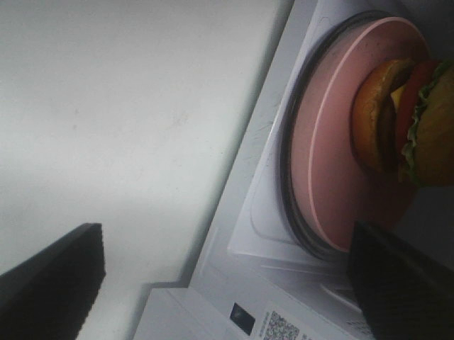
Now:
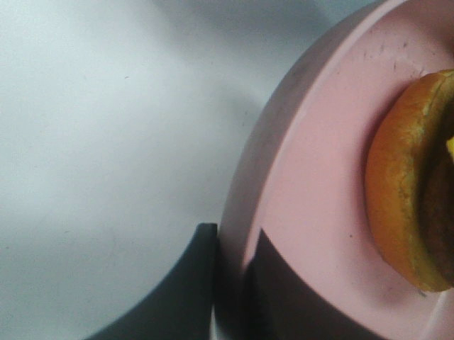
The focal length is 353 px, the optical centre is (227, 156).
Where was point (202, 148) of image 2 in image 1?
[15, 175]
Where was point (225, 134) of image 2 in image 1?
[52, 151]
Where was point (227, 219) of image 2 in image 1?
moved
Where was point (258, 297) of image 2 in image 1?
on the gripper
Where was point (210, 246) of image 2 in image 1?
on the gripper
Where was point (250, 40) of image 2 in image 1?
[63, 24]
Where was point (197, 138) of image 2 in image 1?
[2, 165]
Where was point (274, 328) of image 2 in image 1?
on the gripper
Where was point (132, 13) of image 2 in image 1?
out of view
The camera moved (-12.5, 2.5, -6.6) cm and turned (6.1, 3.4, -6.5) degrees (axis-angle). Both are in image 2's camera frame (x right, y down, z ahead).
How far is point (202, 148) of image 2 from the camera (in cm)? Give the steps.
In image 1: (15, 175)
Lens distortion: small
Without the rotation = (15, 175) rotated by (-6.1, -3.4, 6.5) degrees = (-19, 188)
Disparity in x = -19 - 202 = -221 px
Pixels from centre = -19 - 227 = -246 px
Depth = (focal length * move right - pixels from centre * move ahead) / disparity = (353 * (-12.5) - (-246) * (-6.6)) / (-221) = (-4412.5 - 1623.6) / (-221) = -6036.1 / (-221) = 27.3 cm
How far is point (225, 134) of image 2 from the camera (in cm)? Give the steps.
In image 1: (52, 151)
Lens distortion: small
Without the rotation = (52, 151) rotated by (-6.1, -3.4, 6.5) degrees = (24, 167)
Disparity in x = 24 - 225 = -201 px
Pixels from centre = 24 - 227 = -203 px
Depth = (focal length * move right - pixels from centre * move ahead) / disparity = (353 * (-12.5) - (-203) * (-6.6)) / (-201) = (-4412.5 - 1339.8) / (-201) = -5752.3 / (-201) = 28.6 cm
